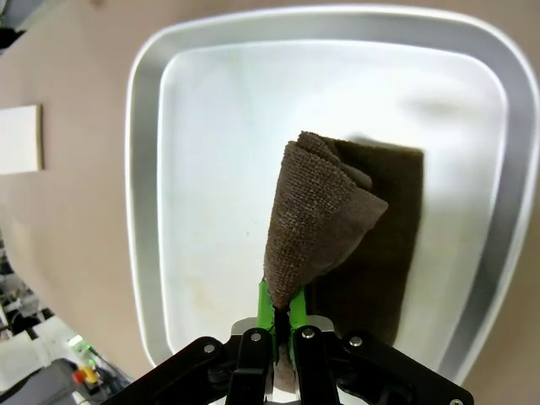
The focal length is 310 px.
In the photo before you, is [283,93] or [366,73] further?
[283,93]

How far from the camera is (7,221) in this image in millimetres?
594

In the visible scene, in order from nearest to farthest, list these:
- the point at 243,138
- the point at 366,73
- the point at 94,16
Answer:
the point at 366,73 → the point at 243,138 → the point at 94,16

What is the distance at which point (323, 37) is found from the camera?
17.5 cm

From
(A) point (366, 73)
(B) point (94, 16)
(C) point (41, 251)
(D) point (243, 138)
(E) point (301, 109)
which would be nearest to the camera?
(A) point (366, 73)

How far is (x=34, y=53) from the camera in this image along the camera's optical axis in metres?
0.37

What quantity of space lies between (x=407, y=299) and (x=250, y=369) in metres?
0.14

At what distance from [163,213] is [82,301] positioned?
0.30 meters

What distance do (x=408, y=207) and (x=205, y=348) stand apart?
0.474ft

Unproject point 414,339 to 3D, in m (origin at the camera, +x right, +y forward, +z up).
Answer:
(0.104, 0.191, -0.094)

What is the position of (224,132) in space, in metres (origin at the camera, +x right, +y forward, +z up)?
(-0.035, 0.228, 0.059)

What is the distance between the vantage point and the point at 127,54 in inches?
10.30

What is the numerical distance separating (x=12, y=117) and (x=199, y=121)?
0.38 m

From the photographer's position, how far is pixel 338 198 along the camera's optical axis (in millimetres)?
113

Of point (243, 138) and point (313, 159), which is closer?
point (313, 159)

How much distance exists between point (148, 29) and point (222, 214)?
0.636ft

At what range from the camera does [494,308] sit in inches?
5.64

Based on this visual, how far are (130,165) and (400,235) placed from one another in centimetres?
22.2

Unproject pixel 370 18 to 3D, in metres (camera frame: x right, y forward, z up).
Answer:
(0.058, 0.148, 0.111)

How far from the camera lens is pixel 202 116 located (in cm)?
23.4

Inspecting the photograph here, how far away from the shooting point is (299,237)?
0.11 m

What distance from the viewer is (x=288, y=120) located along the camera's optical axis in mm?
203

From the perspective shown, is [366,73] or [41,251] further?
[41,251]
